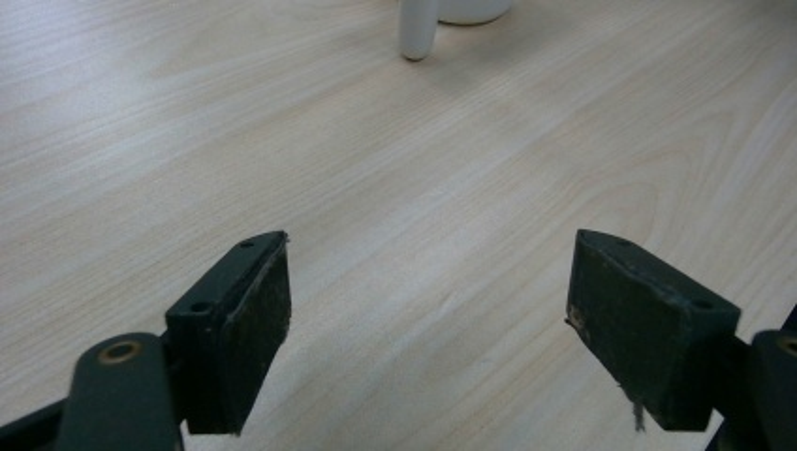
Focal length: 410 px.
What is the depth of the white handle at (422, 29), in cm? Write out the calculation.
Real size ≈ 1.6 cm
Edge pixels: (401, 28), (434, 30)
Size in pixels = √((434 - 401)² + (30 - 28)²) = 33 px
Depth = focal length · real size / size in pixels = 410 · 1.6 / 33 = 19.9 cm
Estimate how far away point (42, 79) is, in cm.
17.8
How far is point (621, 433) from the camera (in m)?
0.119
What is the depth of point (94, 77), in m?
0.181
